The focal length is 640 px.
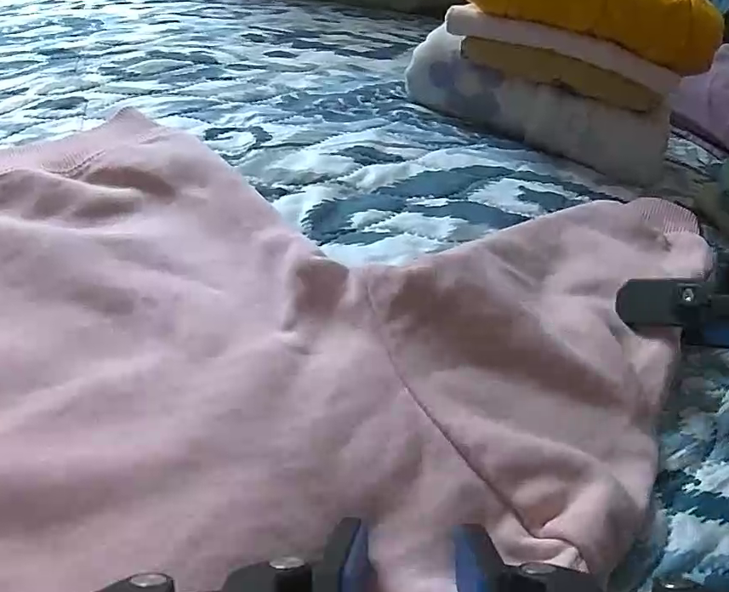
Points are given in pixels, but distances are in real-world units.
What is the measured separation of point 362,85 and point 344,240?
259 mm

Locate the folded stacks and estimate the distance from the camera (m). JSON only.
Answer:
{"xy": [575, 68], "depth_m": 0.410}

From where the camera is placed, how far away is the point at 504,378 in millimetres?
198

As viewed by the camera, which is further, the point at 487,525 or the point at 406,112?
the point at 406,112

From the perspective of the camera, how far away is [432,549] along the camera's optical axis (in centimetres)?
14.5

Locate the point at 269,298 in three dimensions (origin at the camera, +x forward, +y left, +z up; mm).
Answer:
(221, 33, 0)

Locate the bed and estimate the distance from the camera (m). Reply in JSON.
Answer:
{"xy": [82, 59], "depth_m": 0.451}

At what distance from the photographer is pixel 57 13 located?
62.2cm

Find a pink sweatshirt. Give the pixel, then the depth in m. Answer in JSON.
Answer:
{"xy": [82, 374], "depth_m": 0.172}

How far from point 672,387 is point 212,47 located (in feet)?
1.493

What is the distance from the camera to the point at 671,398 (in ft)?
0.726

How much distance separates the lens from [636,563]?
157 millimetres

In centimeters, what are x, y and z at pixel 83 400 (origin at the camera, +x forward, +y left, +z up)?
(16.5, 7.9, -2.7)

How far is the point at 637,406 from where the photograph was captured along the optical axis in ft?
0.644

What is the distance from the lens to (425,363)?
7.82 inches

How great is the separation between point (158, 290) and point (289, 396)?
0.066 m

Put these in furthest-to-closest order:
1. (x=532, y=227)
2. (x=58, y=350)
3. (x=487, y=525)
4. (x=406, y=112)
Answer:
1. (x=406, y=112)
2. (x=532, y=227)
3. (x=58, y=350)
4. (x=487, y=525)

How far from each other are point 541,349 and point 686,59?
301 mm

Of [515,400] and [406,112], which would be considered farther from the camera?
[406,112]

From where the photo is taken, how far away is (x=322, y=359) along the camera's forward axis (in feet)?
0.645
